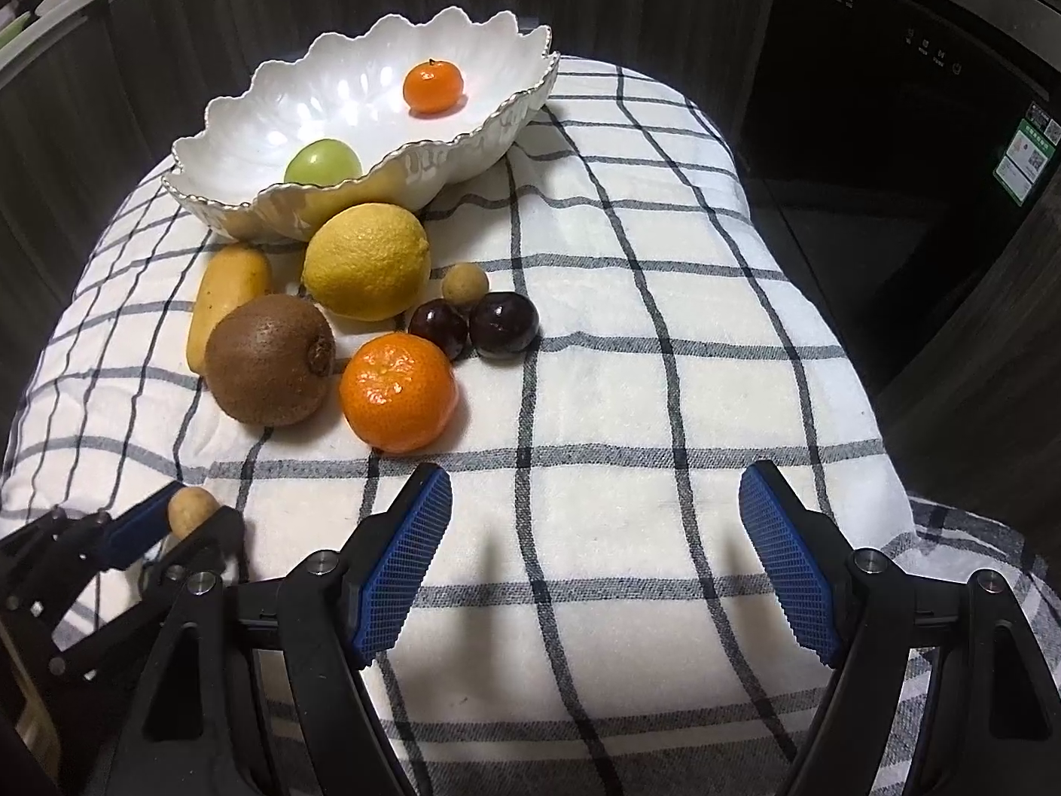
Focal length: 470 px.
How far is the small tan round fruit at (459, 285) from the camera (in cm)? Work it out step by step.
Physical span: about 2.1 cm
Edges: (442, 285), (488, 285)
Span in the image = 488 - 442 = 46 px
Depth = focal length * physical span / span in the image = 470 * 2.1 / 46 = 21.5 cm
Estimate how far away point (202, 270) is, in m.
0.226
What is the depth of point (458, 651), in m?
0.128
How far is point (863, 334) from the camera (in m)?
0.530
